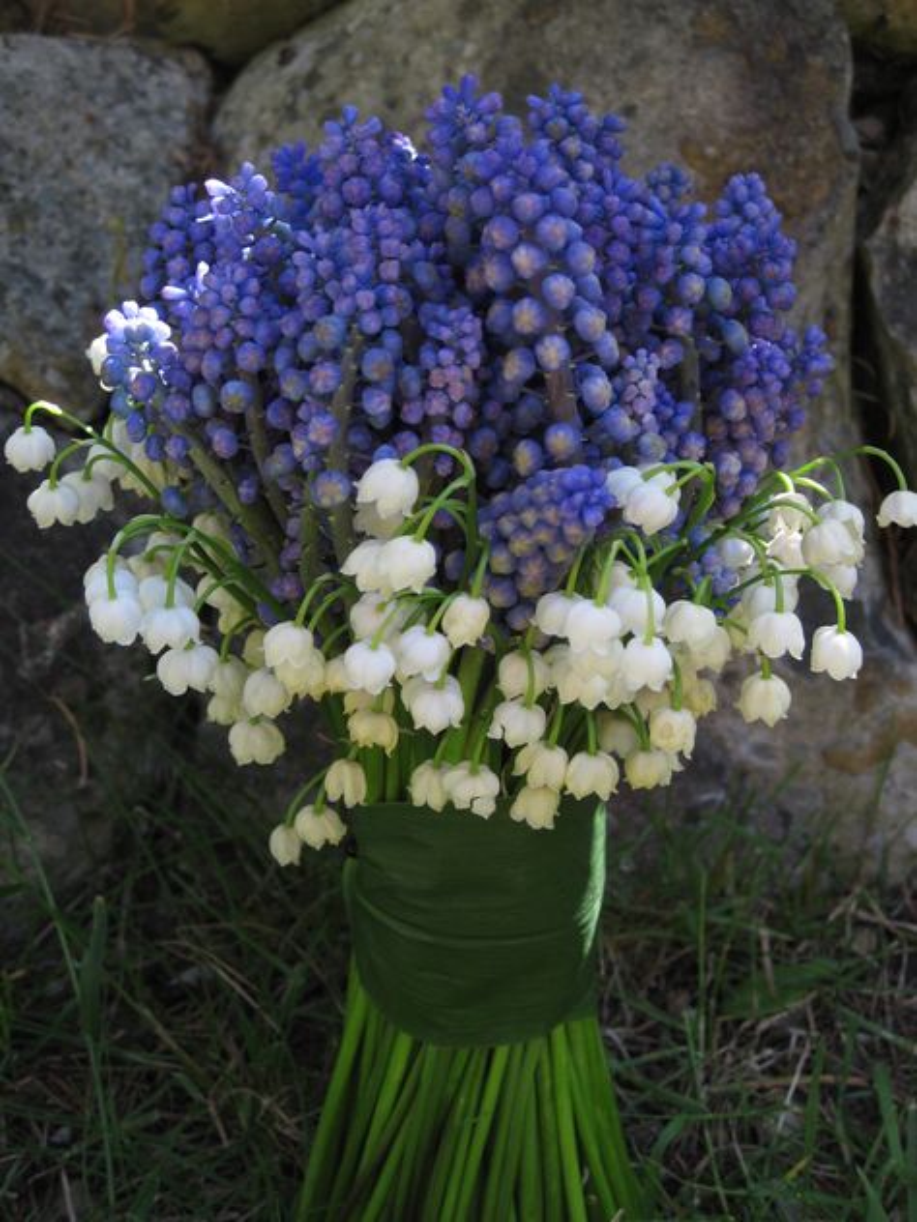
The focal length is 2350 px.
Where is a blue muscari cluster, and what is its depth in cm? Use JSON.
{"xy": [463, 327], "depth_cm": 34.2}
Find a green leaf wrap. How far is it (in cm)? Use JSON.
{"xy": [476, 919], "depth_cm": 39.1}
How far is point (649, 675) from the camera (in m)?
0.333
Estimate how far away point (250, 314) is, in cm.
35.2
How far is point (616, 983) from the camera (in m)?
0.492
